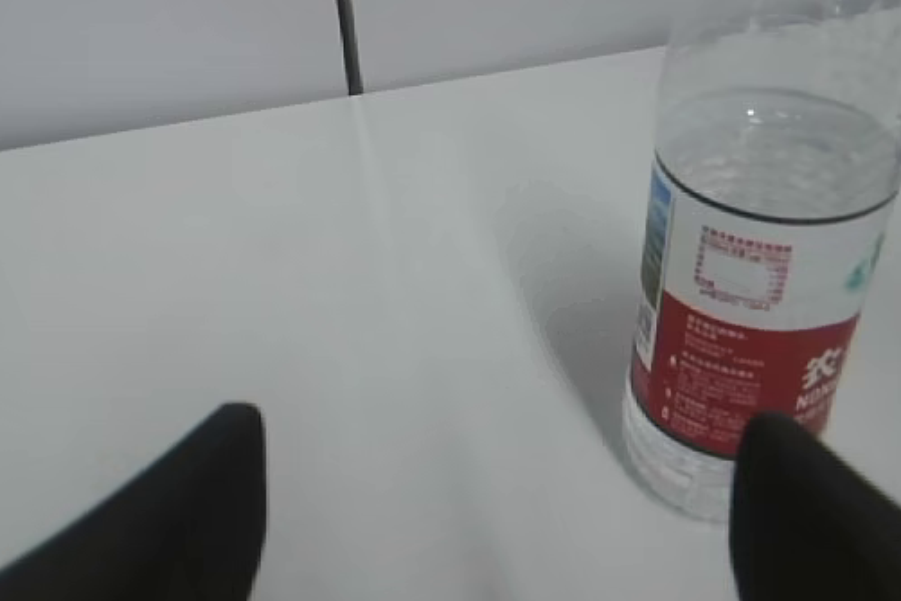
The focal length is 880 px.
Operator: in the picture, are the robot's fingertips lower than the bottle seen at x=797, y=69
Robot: yes
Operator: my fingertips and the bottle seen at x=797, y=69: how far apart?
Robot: around 120 millimetres
